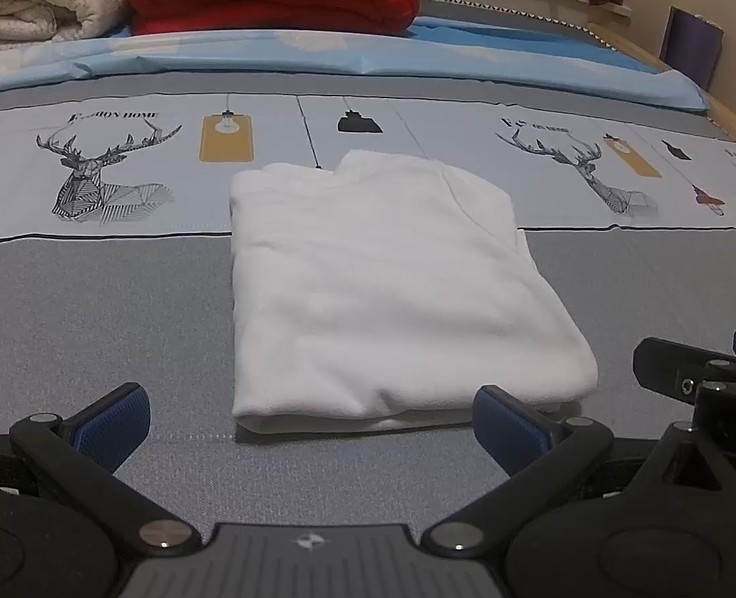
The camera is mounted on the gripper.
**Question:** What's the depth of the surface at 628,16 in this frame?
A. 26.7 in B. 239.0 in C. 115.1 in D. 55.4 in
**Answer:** D. 55.4 in

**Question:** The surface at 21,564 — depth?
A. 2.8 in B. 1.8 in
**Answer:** B. 1.8 in

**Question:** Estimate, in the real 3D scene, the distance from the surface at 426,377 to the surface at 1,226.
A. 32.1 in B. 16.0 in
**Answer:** B. 16.0 in

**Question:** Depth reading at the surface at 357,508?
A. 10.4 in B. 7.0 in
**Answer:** A. 10.4 in

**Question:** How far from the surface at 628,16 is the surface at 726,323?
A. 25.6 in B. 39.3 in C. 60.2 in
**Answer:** C. 60.2 in

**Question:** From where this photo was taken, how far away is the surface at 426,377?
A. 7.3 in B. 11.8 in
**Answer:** B. 11.8 in

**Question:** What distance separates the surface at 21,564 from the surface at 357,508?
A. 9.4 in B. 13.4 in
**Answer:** A. 9.4 in

